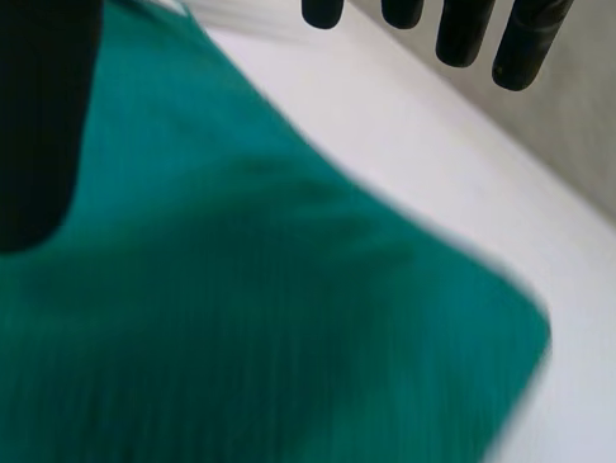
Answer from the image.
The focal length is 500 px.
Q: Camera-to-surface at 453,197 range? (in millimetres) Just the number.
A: 406
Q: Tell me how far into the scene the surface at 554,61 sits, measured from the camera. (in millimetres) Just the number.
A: 589
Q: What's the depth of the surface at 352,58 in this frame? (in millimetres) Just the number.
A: 533
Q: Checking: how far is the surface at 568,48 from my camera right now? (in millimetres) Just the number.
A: 577
